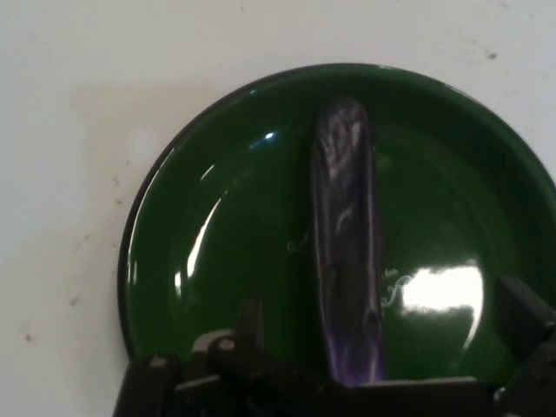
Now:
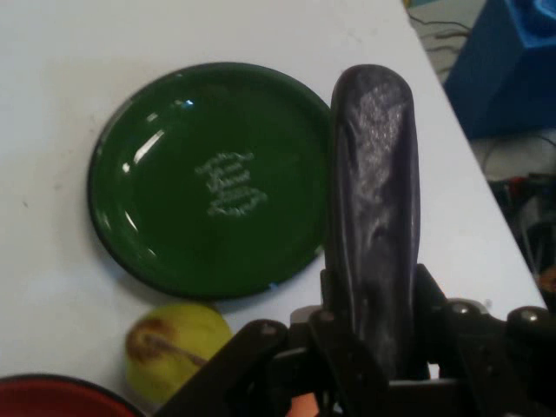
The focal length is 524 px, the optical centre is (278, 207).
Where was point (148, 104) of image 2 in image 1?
[200, 152]
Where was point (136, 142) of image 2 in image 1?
[191, 214]
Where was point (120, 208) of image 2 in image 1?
[175, 330]
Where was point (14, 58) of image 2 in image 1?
out of view
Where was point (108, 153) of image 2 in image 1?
[145, 241]
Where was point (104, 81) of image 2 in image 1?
[128, 122]
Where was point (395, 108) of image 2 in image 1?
moved
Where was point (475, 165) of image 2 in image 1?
out of view
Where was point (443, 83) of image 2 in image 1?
hidden
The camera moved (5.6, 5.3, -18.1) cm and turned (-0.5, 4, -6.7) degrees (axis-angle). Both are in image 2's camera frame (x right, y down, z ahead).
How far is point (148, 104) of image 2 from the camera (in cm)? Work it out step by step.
In image 1: (200, 152)
Lens distortion: small
Without the rotation = (200, 152) rotated by (0.5, -4, 6.7) degrees = (169, 136)
Shift in y = 136 − 104 = 32 px
Pixels from centre = 136 − 207 = -71 px
Depth = (focal length × move down − pixels from centre × move ahead) / shift = (524 × 5.3 − (-71) × (-18.1)) / 32 = (2777.2 − 1285.1) / 32 = 1492.1 / 32 = 46.6 cm
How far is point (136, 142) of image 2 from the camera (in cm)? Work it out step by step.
In image 1: (191, 214)
Lens distortion: small
Without the rotation = (191, 214) rotated by (0.5, -4, 6.7) degrees = (153, 197)
Shift in y = 197 − 142 = 55 px
Pixels from centre = 197 − 207 = -10 px
Depth = (focal length × move down − pixels from centre × move ahead) / shift = (524 × 5.3 − (-10) × (-18.1)) / 55 = (2777.2 − 181) / 55 = 2596.2 / 55 = 47.2 cm
